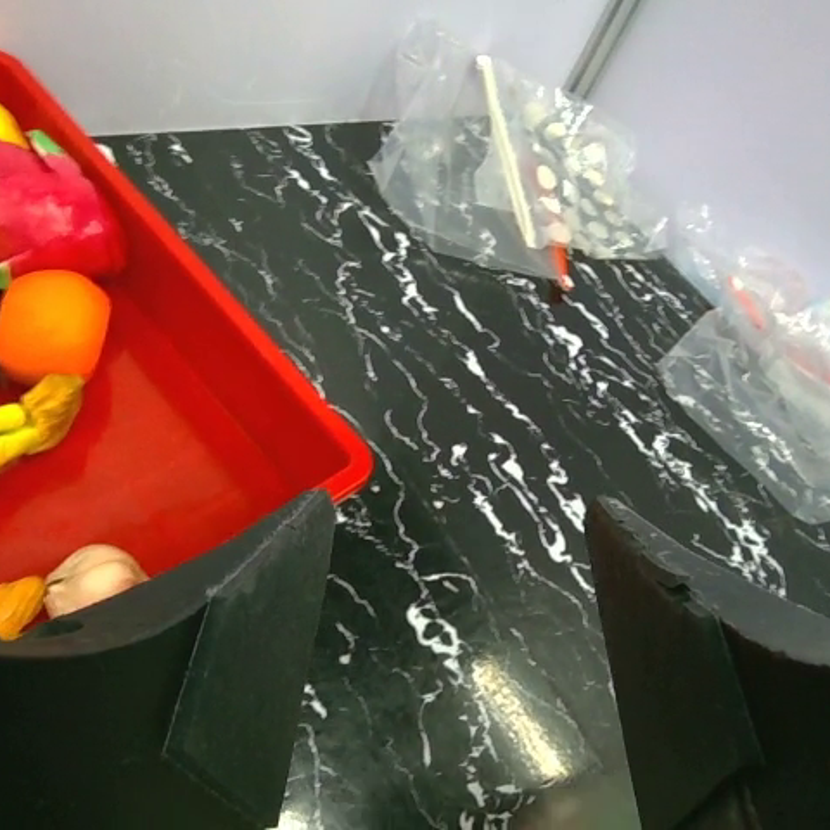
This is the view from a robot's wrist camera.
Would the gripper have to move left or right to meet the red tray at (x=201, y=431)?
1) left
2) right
1

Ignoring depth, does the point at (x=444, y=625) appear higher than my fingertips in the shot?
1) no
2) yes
1

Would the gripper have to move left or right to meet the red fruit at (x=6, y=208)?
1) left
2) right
1

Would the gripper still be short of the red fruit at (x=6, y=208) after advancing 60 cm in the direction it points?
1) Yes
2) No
2

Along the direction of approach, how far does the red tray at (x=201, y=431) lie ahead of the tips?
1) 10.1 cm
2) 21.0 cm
2

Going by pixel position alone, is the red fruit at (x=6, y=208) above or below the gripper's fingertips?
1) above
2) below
1

